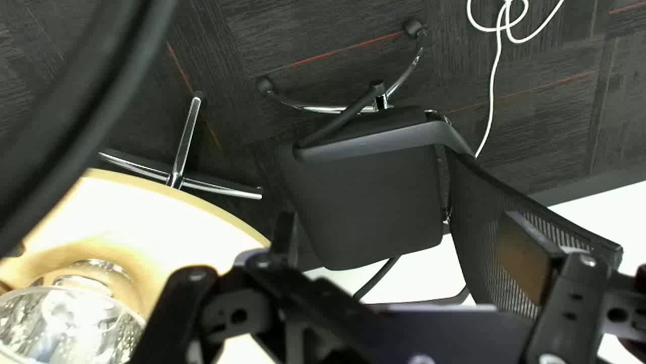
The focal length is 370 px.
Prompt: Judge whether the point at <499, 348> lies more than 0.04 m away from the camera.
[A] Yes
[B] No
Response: A

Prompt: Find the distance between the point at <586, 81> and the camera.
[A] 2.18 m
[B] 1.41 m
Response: B

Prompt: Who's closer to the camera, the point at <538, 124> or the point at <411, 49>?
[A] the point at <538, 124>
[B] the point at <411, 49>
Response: B

